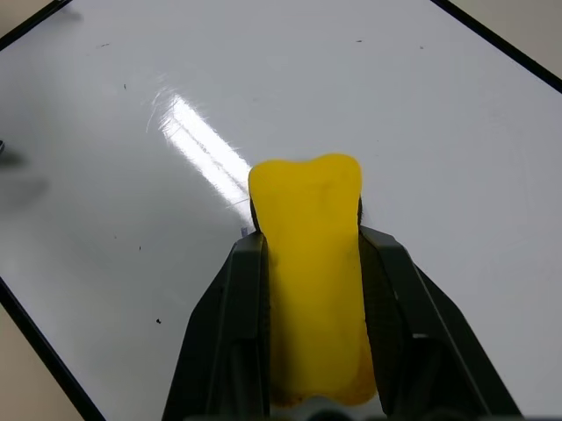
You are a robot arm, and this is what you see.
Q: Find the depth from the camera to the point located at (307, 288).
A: 9.0 cm
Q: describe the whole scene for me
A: The camera looks down at a glossy white surface with black lines along its edges and beige areas beyond them. Black gripper fingers come up from the bottom on either side of a smooth yellow piece. A bright light reflection and a few small dark specks show on the white surface.
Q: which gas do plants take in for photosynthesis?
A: Carbon dioxide
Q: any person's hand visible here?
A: No, none in view.
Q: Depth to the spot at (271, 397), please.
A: 8.3 cm
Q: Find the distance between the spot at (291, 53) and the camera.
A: 13.7 cm
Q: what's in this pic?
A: A black gripper with a yellow, wavy-topped piece between its fingers, over a shiny white surface.
